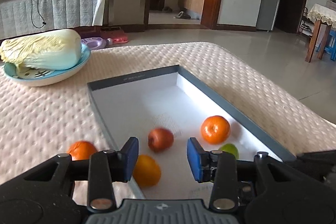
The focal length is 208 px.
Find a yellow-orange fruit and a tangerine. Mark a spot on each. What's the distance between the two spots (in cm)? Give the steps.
Yellow-orange fruit: pixel (146, 170), depth ≈ 20.4 cm
Tangerine: pixel (215, 129), depth ≈ 26.1 cm
Gap in the image plane ≈ 9.1 cm
Depth gap = 26.1 - 20.4 = 5.7 cm
Total distance = √(gap in the image plane² + depth gap²) = √(9.1² + 5.7²) = 10.7 cm
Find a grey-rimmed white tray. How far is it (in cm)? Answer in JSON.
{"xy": [227, 105], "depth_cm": 29.7}
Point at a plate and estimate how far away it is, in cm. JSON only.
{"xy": [52, 77], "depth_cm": 34.3}
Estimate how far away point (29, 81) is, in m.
0.32
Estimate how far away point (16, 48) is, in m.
0.35
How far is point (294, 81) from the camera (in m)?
1.69
